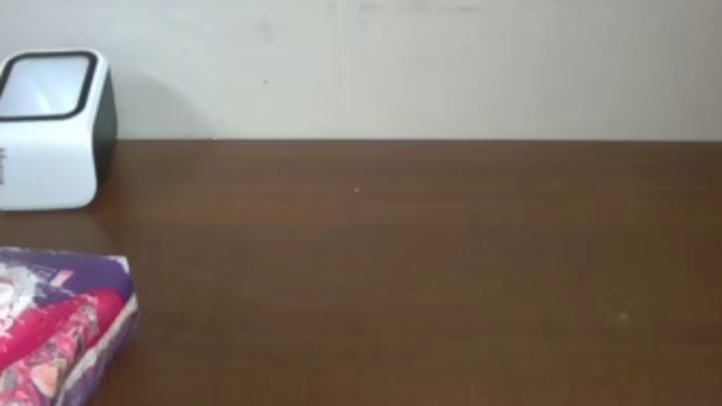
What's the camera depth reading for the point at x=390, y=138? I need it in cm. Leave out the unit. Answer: 63.6
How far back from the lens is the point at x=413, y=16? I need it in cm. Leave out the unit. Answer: 58.4
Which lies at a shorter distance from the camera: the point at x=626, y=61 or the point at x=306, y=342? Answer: point at x=306, y=342
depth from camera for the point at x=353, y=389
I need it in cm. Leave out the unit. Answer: 35.0
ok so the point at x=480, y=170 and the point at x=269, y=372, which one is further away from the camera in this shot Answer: point at x=480, y=170
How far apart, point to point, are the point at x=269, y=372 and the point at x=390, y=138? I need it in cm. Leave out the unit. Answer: 32.1
